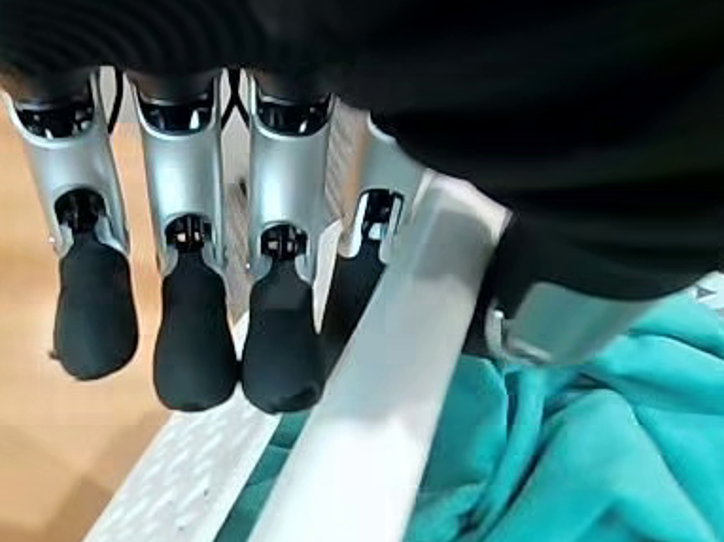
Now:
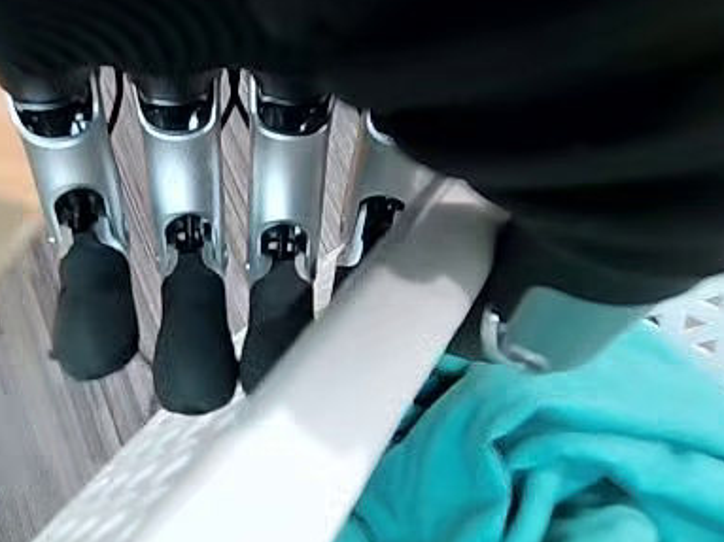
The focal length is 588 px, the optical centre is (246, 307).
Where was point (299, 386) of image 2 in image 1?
moved
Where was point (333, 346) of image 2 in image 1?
moved
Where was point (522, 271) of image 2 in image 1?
on the gripper
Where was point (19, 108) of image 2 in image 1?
on the gripper
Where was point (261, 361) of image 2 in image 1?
on the gripper
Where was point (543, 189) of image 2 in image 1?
on the gripper
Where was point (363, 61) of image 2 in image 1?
on the gripper
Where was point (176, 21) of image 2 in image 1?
on the gripper
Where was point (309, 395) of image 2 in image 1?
moved
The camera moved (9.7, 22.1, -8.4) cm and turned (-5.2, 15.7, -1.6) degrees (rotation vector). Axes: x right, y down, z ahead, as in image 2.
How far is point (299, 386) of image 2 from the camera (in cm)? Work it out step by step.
In image 1: it moved, so can't triangulate
Depth by eye: about 7.5 cm
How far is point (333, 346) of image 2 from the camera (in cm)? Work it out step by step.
In image 1: it moved, so can't triangulate
Depth by eye: about 8.0 cm
